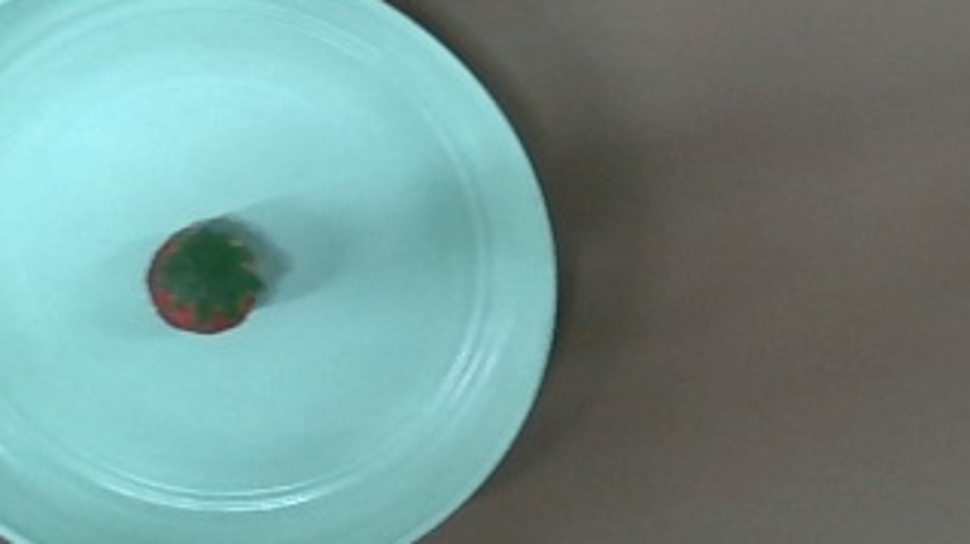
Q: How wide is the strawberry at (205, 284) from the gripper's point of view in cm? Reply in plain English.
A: Just about 3.0cm.
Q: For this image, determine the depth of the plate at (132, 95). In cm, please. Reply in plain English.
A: The camera is 33.4cm from the plate at (132, 95).
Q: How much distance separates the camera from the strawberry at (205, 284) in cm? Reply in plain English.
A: It's about 32.6cm away.
